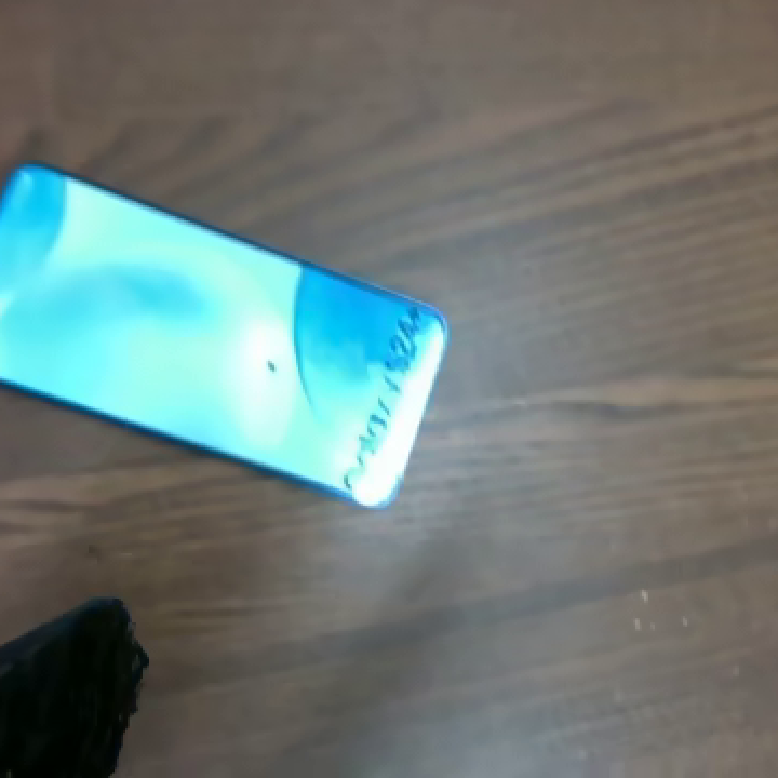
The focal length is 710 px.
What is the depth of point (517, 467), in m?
0.268
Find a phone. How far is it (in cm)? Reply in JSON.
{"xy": [191, 368], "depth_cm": 23.9}
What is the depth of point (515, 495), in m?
0.267
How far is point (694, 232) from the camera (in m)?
0.299
